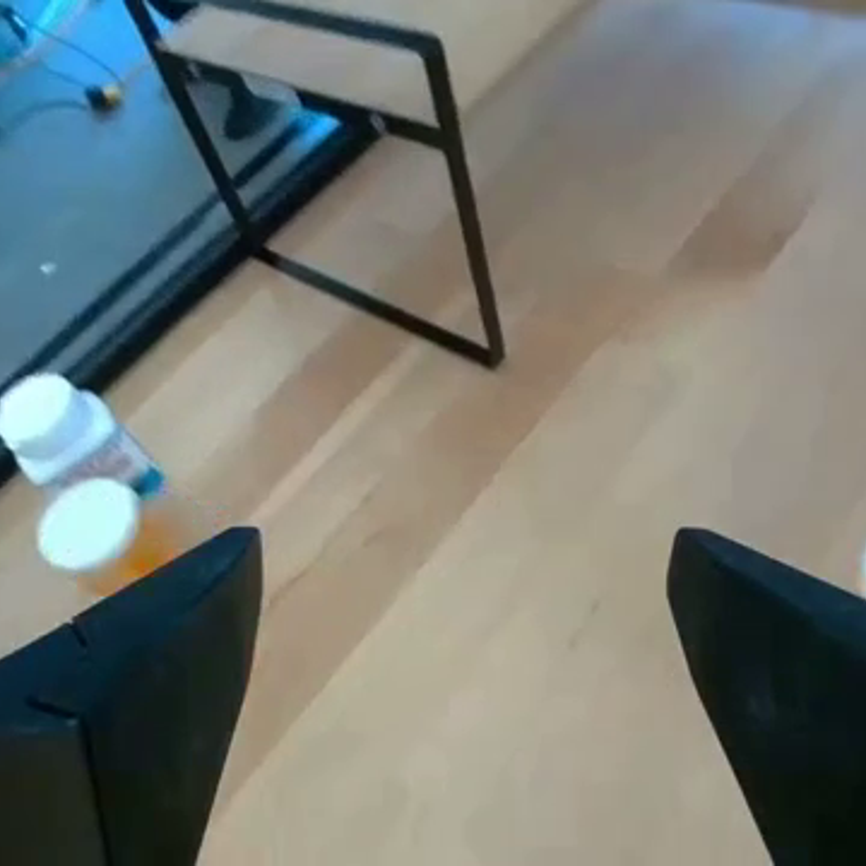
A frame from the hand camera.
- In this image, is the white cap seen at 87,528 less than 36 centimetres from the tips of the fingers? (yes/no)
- yes
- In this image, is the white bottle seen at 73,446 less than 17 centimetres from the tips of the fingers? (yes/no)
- no
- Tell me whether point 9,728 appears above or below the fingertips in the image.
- below
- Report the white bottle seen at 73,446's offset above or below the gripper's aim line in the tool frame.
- 7.4 centimetres down
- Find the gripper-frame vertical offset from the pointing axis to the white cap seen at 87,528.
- 9.7 centimetres down
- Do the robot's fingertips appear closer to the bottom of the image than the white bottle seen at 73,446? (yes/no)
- yes
